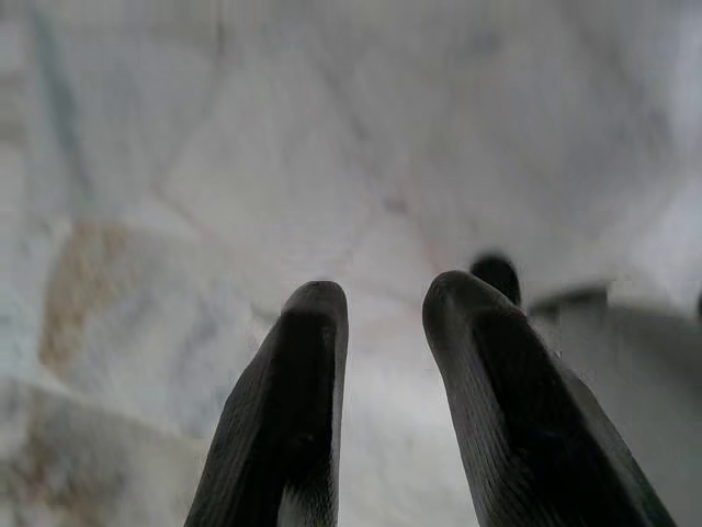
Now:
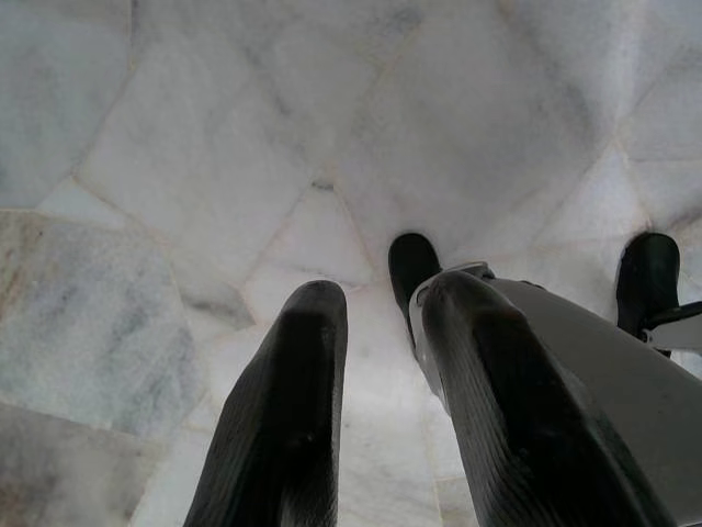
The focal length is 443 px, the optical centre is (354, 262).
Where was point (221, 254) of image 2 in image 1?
[292, 269]
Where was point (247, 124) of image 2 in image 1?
[323, 143]
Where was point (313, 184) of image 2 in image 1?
[386, 204]
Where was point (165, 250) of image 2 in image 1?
[238, 263]
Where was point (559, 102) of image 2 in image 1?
[643, 126]
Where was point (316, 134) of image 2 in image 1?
[391, 154]
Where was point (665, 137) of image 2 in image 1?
out of view
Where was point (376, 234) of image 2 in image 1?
[448, 254]
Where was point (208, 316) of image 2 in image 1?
hidden
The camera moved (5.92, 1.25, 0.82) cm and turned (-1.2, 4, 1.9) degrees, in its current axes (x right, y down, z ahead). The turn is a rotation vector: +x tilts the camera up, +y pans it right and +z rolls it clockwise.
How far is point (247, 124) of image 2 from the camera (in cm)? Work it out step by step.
In image 1: (323, 143)
Lens distortion: small
Corrected for the turn = (323, 143) rotated by (1.2, -4, -1.9) degrees = (287, 134)
Parallax in x = 287 - 247 = 40 px
Pixels from centre = 287 - 354 = -67 px
Depth = (focal length * move right - pixels from centre * move ahead) / parallax = (443 * 5.92 - (-67) * 0.82) / 40 = (2622.56 - (-54.94)) / 40 = 2677.5 / 40 = 66.9 cm
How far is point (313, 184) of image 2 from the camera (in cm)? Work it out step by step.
In image 1: (386, 204)
Lens distortion: small
Corrected for the turn = (386, 204) rotated by (1.2, -4, -1.9) degrees = (353, 194)
Parallax in x = 353 - 313 = 40 px
Pixels from centre = 353 - 354 = -1 px
Depth = (focal length * move right - pixels from centre * move ahead) / parallax = (443 * 5.92 - (-1) * 0.82) / 40 = (2622.56 - (-0.82)) / 40 = 2623.38 / 40 = 65.6 cm
